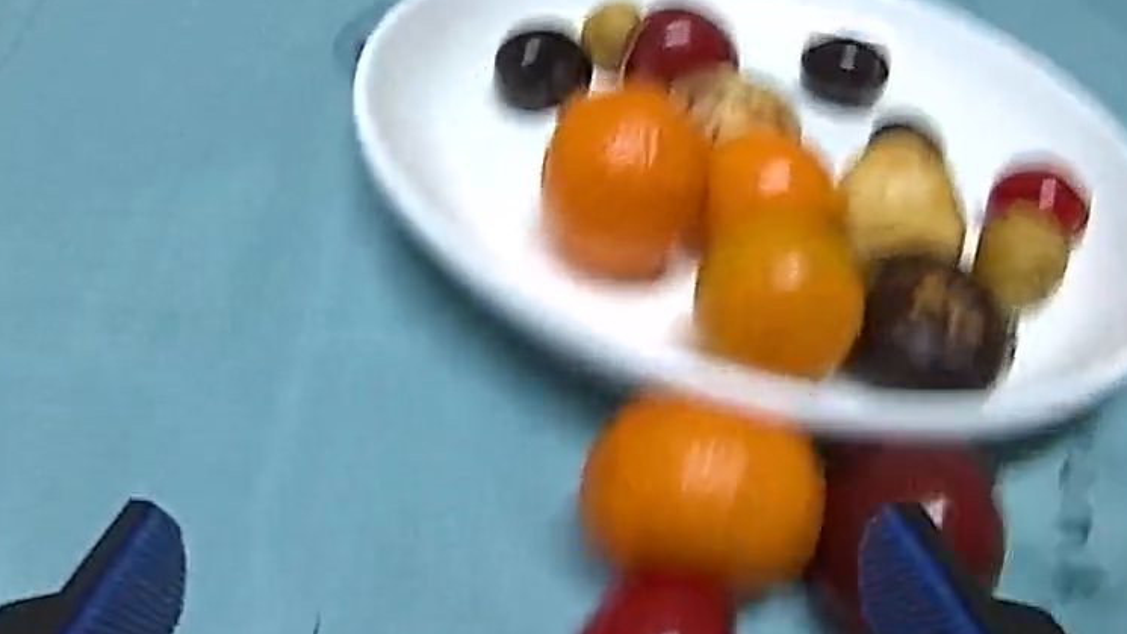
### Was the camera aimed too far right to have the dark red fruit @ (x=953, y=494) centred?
no

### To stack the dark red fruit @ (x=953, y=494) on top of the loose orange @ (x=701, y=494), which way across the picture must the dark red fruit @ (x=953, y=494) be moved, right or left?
left

